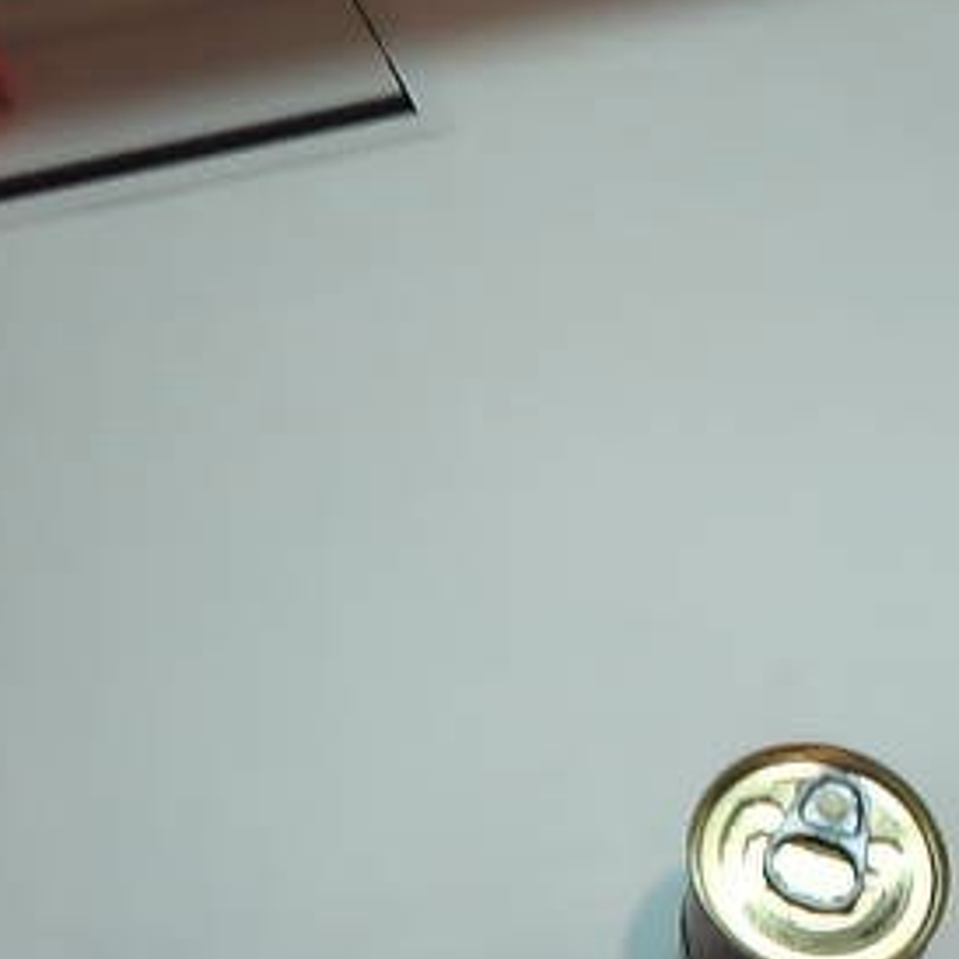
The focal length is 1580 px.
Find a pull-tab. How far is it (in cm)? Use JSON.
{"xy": [813, 855], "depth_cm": 34.0}
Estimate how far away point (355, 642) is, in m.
0.46
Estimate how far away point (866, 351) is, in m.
0.54
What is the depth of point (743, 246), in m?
0.57
